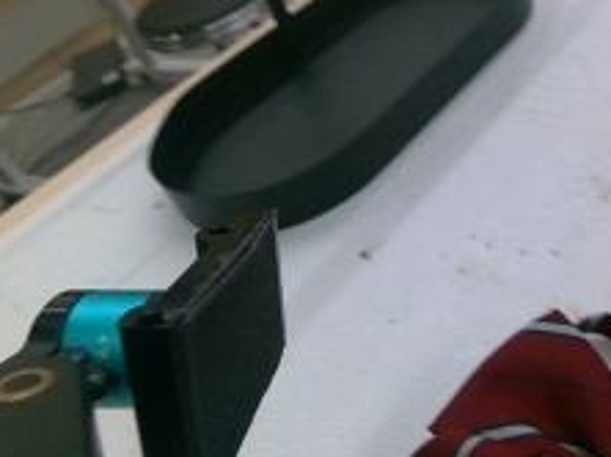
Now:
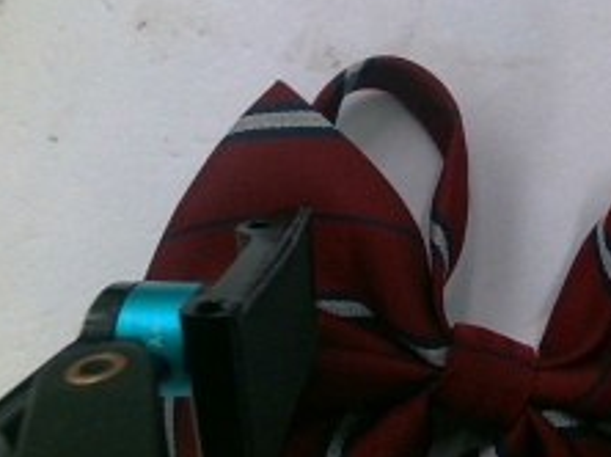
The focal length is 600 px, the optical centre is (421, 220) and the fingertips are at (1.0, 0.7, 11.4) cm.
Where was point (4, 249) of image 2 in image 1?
[344, 376]
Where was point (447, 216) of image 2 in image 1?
out of view
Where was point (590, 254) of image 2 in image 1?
out of view
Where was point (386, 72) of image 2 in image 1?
out of view
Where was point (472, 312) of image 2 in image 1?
out of view
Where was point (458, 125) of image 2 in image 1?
out of view
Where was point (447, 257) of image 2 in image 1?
out of view
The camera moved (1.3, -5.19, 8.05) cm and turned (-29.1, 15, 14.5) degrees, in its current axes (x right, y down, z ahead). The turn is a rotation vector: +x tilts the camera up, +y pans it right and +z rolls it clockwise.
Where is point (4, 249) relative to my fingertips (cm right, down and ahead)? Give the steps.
Same point in image 1: (344, 376)
Lens distortion: small
Corrected for the turn = (344, 376) rotated by (29.1, -15, -14.5) degrees = (180, 103)
Disparity in x = 180 - 4 = 176 px
Pixels from centre = 180 - 421 = -241 px
Depth = (focal length · move right - pixels from centre · move ahead) / disparity = (600 · 1.3 - (-241) · 8.05) / 176 = (780 - (-1940.05)) / 176 = 2720.05 / 176 = 15.5 cm
Right of the camera = (x - centre x) · depth / focal length = (4 - 421) · 15.5 / 600 = -10.8 cm
Down from the camera = (y - centre y) · depth / focal length = (249 - 220) · 15.5 / 600 = 0.7 cm
Offset = (right, down, depth) - fingertips = (-10.8, 0.7, 15.5) - (1.0, 0.7, 11.4) = (-11.8, 0.0, 4.1) cm
Would closing now pinch that exact spot? no
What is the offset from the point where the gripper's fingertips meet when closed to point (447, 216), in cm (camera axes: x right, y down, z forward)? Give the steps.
Same point in image 1: out of view, so can't triangulate
Depth ≈ 12.0 cm
Right of the camera = (x - centre x) · depth / focal length = (447 - 421) · 12.0 / 600 = 0.5 cm
Down from the camera = (y - centre y) · depth / focal length = (216 - 220) · 12.0 / 600 = -0.1 cm
Offset = (right, down, depth) - fingertips = (0.5, -0.1, 12.0) - (1.0, 0.7, 11.4) = (-0.5, -0.8, 0.6) cm
Would closing now pinch that exact spot? maybe
